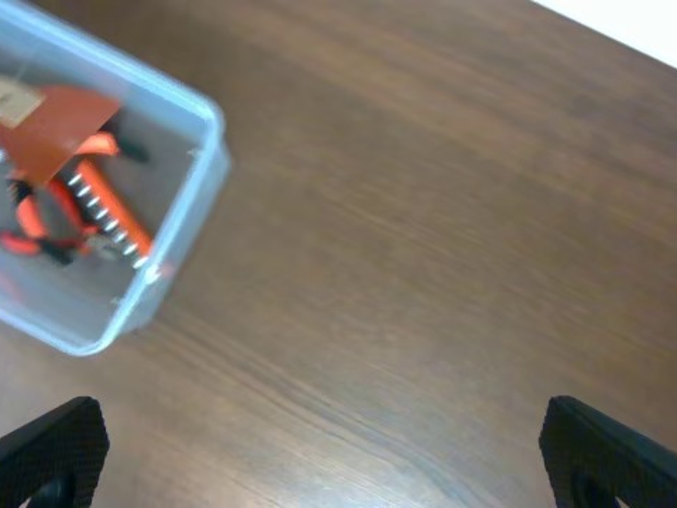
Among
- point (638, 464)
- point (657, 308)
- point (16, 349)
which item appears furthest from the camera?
point (657, 308)

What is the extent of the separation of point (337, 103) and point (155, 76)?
161mm

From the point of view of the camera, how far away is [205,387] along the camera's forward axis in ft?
1.248

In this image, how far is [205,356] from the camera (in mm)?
382

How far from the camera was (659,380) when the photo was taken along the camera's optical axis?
40.0 centimetres

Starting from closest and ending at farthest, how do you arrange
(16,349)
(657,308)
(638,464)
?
(638,464), (16,349), (657,308)

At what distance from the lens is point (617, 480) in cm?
7.3

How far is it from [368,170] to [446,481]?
27.1cm

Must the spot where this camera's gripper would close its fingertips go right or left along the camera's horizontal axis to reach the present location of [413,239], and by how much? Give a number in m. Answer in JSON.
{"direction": "right", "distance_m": 0.069}

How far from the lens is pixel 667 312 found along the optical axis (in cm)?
40.5

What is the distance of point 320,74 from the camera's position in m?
0.406

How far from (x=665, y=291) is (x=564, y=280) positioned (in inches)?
3.47

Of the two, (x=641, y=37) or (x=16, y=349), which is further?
(x=641, y=37)

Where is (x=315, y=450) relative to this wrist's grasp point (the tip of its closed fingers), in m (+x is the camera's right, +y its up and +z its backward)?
(-0.015, -0.130, -0.286)

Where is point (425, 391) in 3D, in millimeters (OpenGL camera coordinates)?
(73, -116, -389)

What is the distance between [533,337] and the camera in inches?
15.63

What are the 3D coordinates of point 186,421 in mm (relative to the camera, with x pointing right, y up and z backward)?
(-127, -140, -378)

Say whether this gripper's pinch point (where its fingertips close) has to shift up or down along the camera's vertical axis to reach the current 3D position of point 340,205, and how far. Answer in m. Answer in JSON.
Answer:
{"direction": "up", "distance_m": 0.077}

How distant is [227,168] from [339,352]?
7.20 inches

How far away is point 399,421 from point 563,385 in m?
0.142

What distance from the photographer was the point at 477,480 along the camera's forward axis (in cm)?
38.6

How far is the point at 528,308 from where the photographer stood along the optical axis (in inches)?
15.70

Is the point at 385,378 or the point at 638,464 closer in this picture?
the point at 638,464

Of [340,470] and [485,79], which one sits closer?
[340,470]

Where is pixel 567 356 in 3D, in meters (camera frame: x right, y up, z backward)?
(0.195, -0.087, -0.397)

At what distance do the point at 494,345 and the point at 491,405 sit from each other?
0.051m

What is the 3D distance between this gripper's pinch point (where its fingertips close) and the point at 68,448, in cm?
4.7
